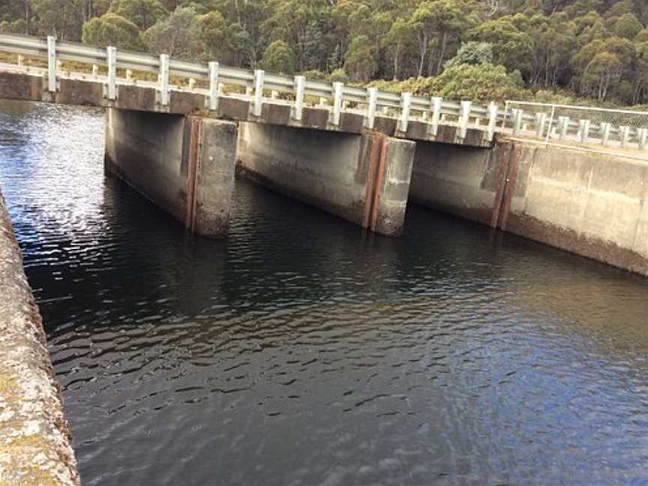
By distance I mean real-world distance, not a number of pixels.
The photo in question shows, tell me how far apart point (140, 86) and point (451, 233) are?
15395 mm

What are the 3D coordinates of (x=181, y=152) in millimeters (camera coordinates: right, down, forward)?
(-5553, -3513, 21891)

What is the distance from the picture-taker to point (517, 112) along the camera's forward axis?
2947 cm

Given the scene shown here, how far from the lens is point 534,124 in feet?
101

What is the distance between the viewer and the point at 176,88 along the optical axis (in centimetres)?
2475

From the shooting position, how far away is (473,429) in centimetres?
1043

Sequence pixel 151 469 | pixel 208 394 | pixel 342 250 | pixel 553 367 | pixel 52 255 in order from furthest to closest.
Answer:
1. pixel 342 250
2. pixel 52 255
3. pixel 553 367
4. pixel 208 394
5. pixel 151 469

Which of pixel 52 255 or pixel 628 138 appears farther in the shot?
pixel 628 138

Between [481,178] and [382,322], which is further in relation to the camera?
[481,178]

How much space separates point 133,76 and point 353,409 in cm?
3960

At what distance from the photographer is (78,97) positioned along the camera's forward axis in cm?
1858

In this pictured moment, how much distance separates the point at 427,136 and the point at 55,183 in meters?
18.2

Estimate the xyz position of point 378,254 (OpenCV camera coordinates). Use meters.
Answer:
(2.13, 0.46, 22.11)

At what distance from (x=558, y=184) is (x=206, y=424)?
21.0 metres

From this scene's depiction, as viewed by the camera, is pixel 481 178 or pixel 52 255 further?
pixel 481 178

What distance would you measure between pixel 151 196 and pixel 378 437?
19.7m

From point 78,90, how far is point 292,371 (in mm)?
12664

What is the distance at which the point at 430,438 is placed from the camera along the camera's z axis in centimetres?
1000

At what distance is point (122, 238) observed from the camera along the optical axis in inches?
814

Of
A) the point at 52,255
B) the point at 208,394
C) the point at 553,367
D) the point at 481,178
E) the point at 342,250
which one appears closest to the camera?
the point at 208,394

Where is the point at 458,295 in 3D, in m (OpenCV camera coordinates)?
(4.32, 1.67, 18.09)

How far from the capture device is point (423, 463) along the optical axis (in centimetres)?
929

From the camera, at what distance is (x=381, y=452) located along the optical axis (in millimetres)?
9422
